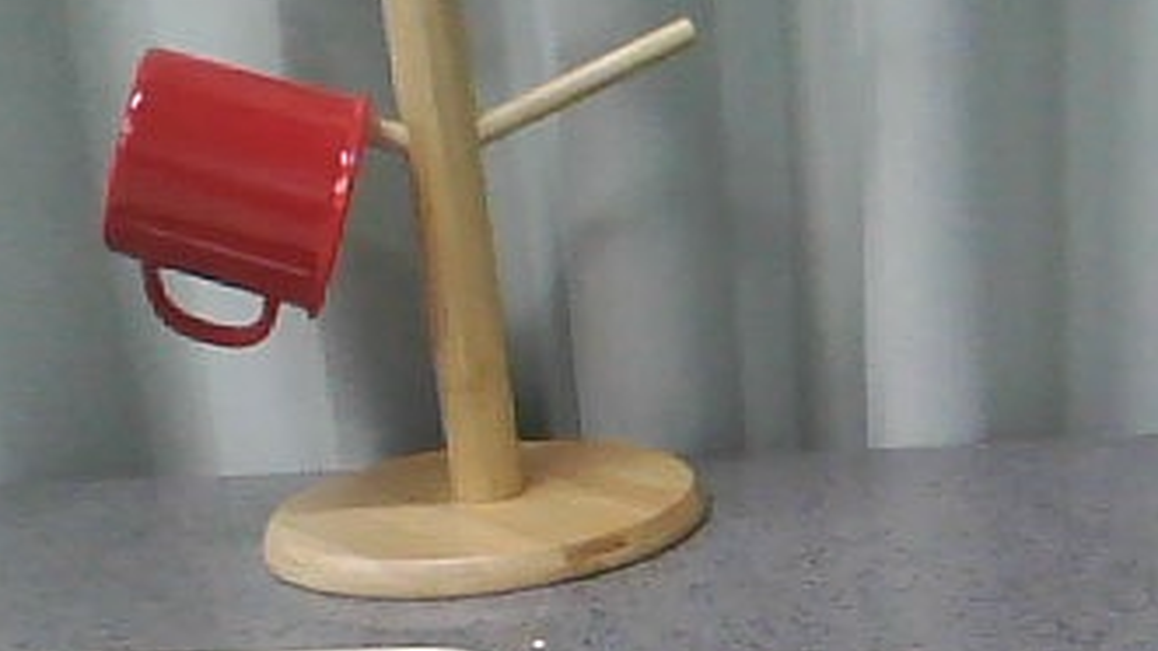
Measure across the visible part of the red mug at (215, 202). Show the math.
Real span ≈ 6.8 cm
Edge pixels: (111, 176), (342, 234)
Span in pixels = √((342 − 111)² + (234 − 176)²) = 238 px
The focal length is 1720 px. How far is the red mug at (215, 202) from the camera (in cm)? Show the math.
Depth = focal length × real span ÷ span in pixels = 1720 × 6.8 ÷ 238 = 49.1 cm
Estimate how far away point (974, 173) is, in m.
0.643
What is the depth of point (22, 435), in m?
0.706
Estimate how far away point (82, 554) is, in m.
0.598
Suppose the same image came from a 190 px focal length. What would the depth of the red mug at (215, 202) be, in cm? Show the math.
Depth = focal length × real span ÷ span in pixels = 190 × 6.8 ÷ 238 = 5.4 cm
